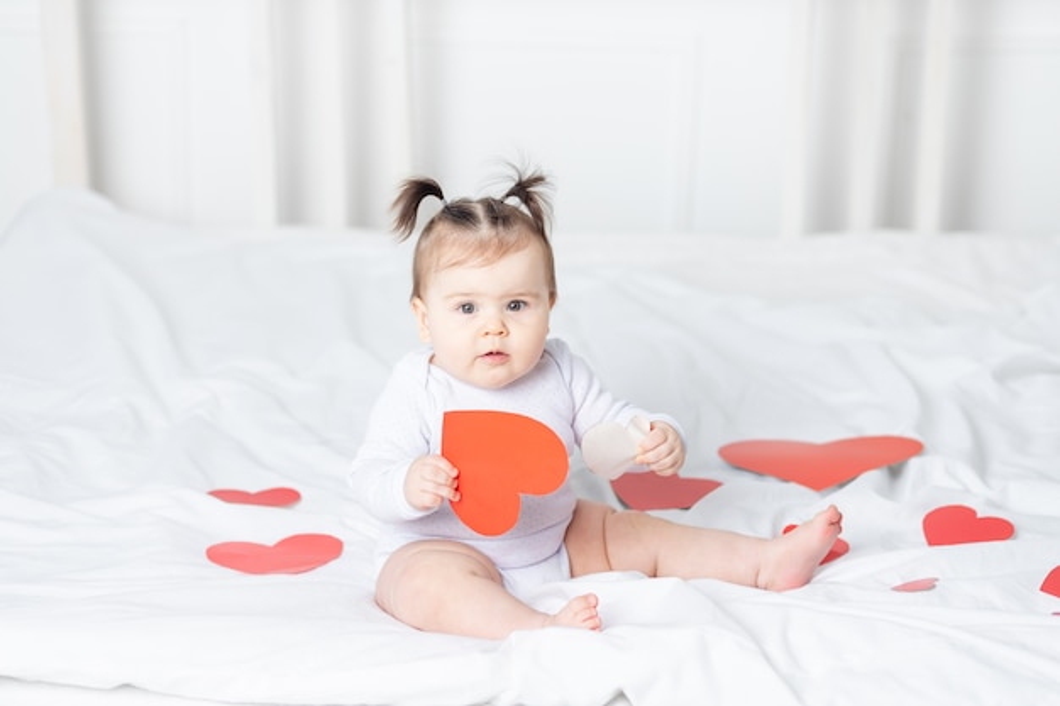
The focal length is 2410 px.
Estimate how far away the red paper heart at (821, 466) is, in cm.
249.3
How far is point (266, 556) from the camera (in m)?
2.225
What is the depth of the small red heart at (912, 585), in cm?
211.0
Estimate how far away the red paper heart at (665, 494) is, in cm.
240.8
